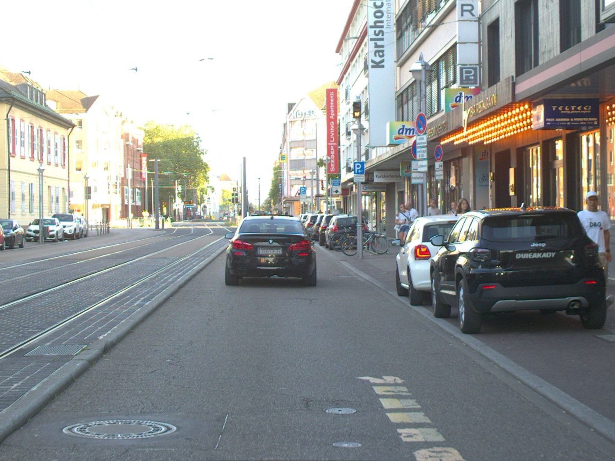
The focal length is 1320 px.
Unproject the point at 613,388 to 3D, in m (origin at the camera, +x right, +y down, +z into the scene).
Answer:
(2.69, 1.37, 11.62)

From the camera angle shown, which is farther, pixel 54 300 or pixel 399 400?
pixel 54 300

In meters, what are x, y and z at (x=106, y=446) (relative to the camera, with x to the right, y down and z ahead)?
(-1.31, 1.40, 8.55)

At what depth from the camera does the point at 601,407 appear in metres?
10.5

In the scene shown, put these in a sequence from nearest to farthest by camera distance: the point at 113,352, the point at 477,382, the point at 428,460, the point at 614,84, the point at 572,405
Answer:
the point at 428,460 → the point at 572,405 → the point at 477,382 → the point at 113,352 → the point at 614,84

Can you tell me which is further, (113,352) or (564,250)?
(564,250)

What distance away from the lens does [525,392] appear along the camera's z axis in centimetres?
1151

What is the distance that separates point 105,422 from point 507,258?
7.38m

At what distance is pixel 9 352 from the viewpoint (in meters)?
13.8

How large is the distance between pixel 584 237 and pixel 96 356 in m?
6.28

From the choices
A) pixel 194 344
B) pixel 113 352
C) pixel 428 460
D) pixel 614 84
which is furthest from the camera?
pixel 614 84

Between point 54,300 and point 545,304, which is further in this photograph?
point 54,300

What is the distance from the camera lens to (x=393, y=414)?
10.2 m

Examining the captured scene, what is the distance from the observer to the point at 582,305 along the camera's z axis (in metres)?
15.9

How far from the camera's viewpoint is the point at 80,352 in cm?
1359

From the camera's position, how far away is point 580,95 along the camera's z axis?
23.6 meters

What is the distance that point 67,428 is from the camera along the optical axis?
9.25m

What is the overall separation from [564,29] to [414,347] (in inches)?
590

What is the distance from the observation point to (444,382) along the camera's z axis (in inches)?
472

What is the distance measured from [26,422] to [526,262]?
7.92 meters

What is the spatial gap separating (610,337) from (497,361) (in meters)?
2.43

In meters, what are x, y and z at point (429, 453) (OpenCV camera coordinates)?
(0.79, 1.44, 8.56)

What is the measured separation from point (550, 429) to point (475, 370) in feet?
11.7
